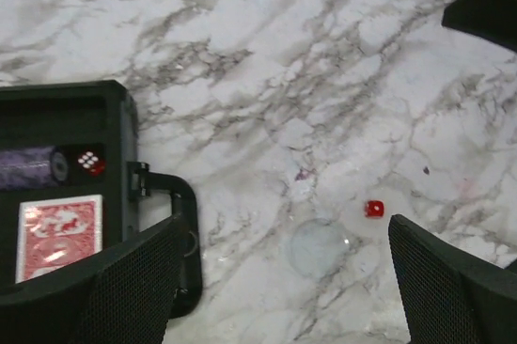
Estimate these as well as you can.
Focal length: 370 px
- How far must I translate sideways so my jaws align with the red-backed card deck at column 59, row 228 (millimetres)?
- Left 203 mm
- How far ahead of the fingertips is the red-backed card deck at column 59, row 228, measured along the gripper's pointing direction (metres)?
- Around 0.086 m
